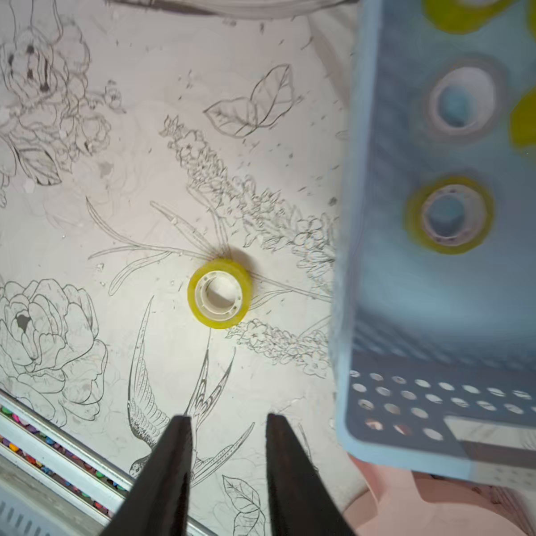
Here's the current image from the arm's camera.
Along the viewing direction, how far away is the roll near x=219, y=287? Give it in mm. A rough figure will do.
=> 241
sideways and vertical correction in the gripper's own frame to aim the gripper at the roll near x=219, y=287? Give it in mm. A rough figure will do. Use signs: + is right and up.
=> (-9, -36)
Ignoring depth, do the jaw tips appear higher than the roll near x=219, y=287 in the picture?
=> no
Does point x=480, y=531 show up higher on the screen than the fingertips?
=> no
